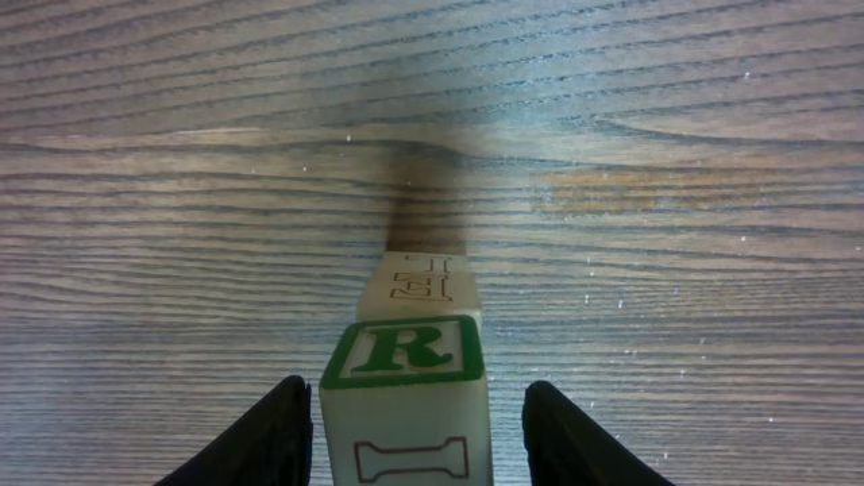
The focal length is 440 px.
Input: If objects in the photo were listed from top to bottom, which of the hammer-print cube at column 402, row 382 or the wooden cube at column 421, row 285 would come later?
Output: the hammer-print cube
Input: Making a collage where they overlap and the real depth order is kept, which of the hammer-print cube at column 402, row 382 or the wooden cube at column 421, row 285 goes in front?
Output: the hammer-print cube
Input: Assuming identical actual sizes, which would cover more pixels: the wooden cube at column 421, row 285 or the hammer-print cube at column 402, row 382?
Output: the hammer-print cube
